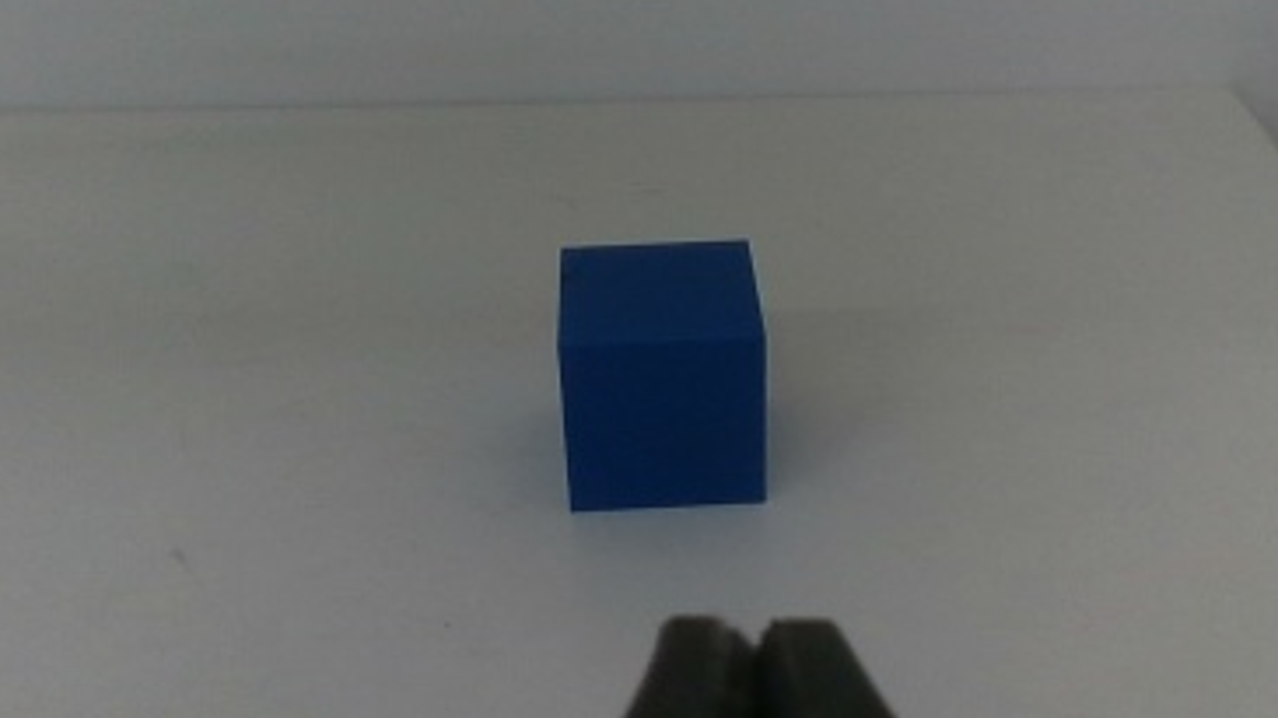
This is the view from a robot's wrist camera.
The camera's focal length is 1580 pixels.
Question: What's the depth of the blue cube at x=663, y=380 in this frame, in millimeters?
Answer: 384

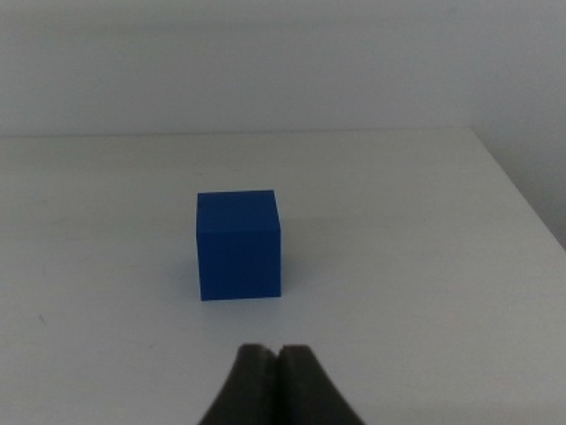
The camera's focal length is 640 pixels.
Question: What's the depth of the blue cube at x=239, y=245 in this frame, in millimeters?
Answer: 383

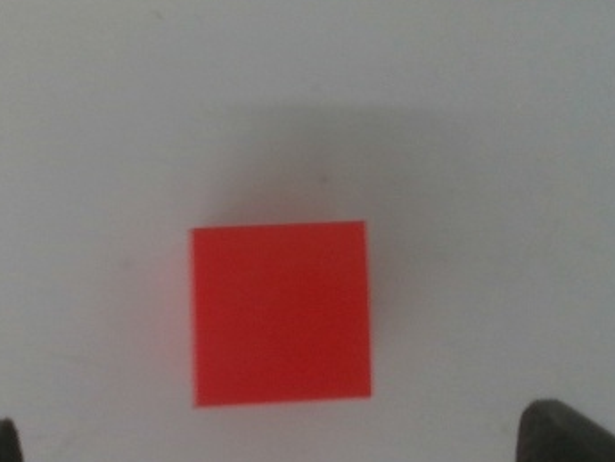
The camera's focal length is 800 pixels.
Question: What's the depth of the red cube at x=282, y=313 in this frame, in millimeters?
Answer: 227

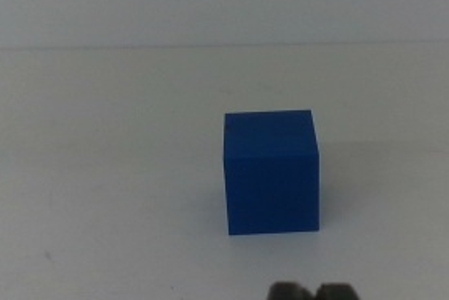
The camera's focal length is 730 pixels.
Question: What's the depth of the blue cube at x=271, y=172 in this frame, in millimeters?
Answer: 383

